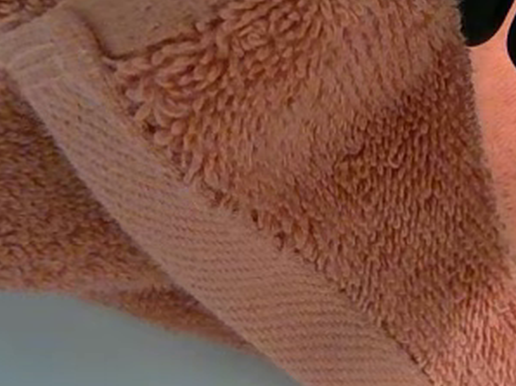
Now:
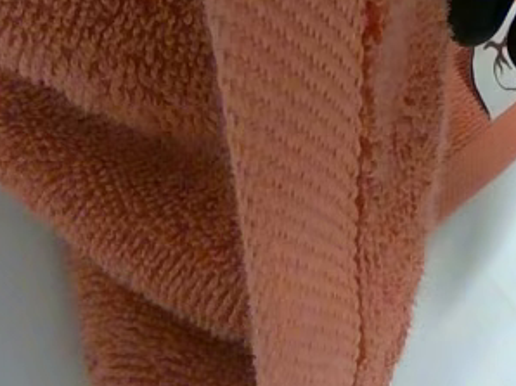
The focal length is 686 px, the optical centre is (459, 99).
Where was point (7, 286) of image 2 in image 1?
out of view
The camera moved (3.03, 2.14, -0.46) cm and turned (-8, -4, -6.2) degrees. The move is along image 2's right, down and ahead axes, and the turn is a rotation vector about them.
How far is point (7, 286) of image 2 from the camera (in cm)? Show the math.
Match in image 1: out of view, so can't triangulate
Depth ≈ 13.6 cm
